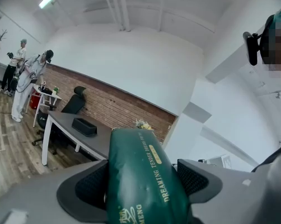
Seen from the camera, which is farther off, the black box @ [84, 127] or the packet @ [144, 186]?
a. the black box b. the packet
a

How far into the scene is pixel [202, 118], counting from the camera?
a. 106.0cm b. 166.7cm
a

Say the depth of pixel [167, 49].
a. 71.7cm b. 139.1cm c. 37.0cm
b

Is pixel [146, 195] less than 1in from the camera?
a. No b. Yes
a

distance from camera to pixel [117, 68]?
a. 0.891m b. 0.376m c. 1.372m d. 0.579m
c

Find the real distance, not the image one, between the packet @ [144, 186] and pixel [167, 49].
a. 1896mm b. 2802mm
a

